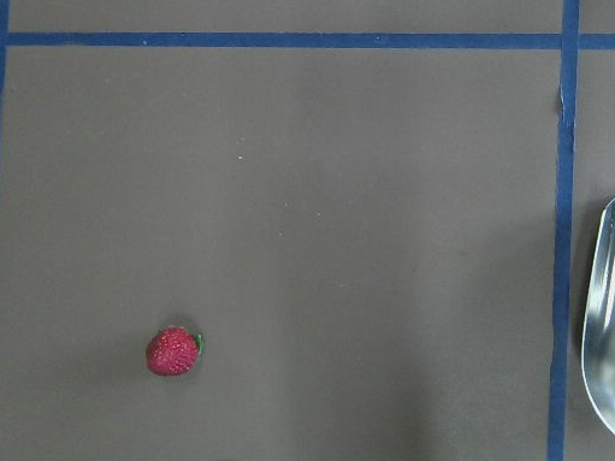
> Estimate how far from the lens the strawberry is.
354 mm
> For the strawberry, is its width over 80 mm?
No
